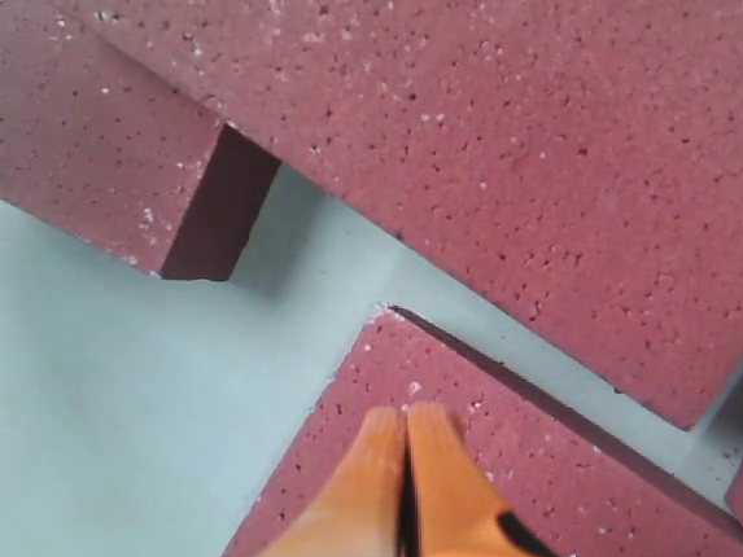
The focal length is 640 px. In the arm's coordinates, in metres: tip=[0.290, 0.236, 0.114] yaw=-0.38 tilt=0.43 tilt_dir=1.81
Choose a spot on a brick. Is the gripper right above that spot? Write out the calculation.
Brick: at (664, 547)
Spot straight below the gripper: (468, 386)
Offset right in the image ≈ 0.057 m
Offset up in the image ≈ -0.042 m
Image right, in the arm's axes = (cos(yaw), sin(yaw)) = (cos(-0.38), sin(-0.38)) = (0.929, -0.371)
Image up, in the arm's axes = (-sin(yaw), cos(yaw)) = (0.371, 0.929)
Move = offset right · image right + offset up · image up = 0.057 · (0.929, -0.371) + (-0.042) · (0.371, 0.929) = (0.037, -0.060) m
New position = tip + move = (0.290, 0.236) + (0.037, -0.060) = (0.327, 0.176) m
Distance to move = √(0.037² + (-0.060)²) = 0.070 m
Lined up (within 0.02 m)? 0.070 ≥ 0.02, so no
